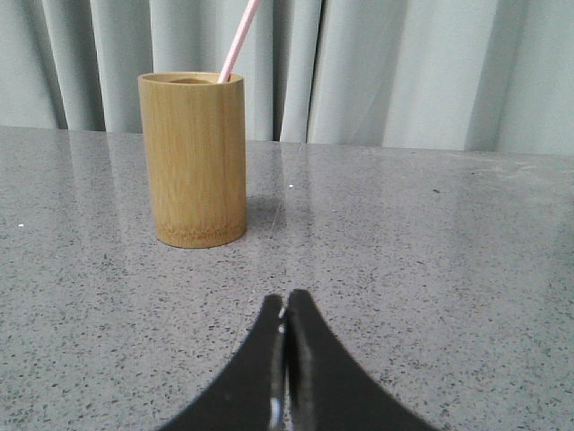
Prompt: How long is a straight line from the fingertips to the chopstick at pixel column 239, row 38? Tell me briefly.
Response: I'd put it at 11.8 inches.

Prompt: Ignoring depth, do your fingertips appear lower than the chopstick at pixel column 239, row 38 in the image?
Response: Yes.

